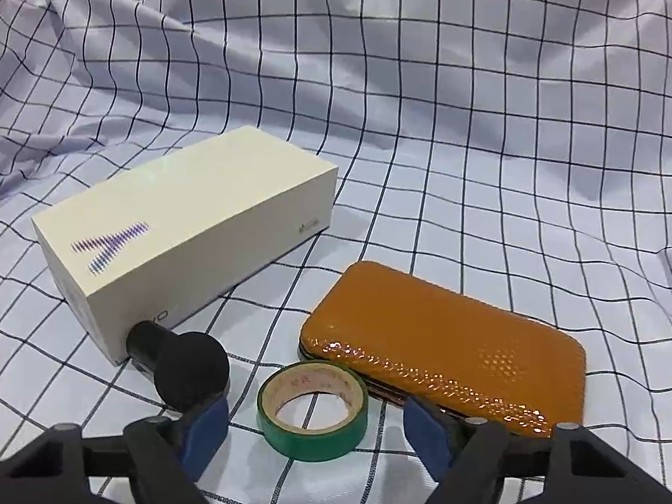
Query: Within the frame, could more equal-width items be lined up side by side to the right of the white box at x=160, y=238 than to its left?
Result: Yes
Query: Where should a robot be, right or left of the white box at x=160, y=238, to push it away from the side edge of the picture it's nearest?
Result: Left
